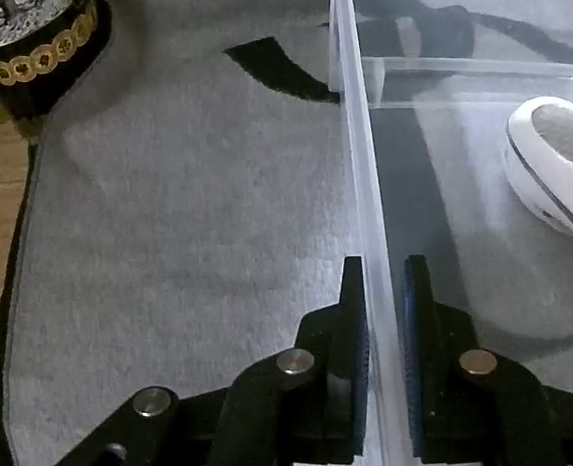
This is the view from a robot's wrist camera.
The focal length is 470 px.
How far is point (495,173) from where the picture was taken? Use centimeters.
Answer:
19 cm.
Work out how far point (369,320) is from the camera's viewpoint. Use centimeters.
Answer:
10 cm.
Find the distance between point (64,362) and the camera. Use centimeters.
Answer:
17 cm.
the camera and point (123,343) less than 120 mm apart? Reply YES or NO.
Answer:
NO.
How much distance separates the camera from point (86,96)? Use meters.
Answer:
0.20 m.
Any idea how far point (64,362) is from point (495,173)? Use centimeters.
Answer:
20 cm.
